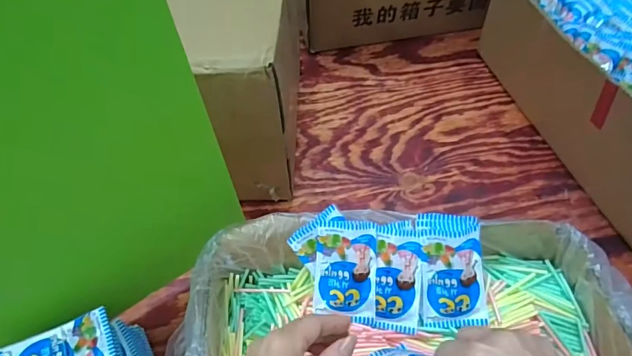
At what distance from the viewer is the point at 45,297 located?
73.2 centimetres

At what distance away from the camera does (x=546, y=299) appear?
47.6cm

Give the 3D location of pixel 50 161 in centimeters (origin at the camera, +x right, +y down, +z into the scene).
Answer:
(-45.4, -2.9, 75.8)

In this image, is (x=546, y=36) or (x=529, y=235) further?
(x=546, y=36)

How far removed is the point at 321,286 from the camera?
1.515 ft

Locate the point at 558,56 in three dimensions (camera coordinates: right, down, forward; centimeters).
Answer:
(36.4, -18.2, 66.4)

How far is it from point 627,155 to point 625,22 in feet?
0.945

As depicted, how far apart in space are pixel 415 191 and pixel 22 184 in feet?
2.043

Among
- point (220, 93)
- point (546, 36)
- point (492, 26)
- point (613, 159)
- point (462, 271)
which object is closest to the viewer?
point (462, 271)

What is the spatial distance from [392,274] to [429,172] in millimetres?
321

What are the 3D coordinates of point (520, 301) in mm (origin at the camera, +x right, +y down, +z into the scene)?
(219, 132, 473)

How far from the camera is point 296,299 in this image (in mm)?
488

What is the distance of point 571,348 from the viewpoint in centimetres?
45.4

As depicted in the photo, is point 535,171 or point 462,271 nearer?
point 462,271

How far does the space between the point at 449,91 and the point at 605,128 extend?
1.054 feet

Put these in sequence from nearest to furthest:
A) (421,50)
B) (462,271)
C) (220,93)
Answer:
(462,271)
(220,93)
(421,50)

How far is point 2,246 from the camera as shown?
0.670 metres

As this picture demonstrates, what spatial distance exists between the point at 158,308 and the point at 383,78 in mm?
609

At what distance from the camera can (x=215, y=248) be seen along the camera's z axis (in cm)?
46.1

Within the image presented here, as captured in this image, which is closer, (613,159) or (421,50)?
(613,159)

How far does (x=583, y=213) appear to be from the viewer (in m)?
0.671

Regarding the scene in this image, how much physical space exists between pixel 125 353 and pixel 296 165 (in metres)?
0.385

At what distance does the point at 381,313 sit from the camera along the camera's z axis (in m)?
0.456
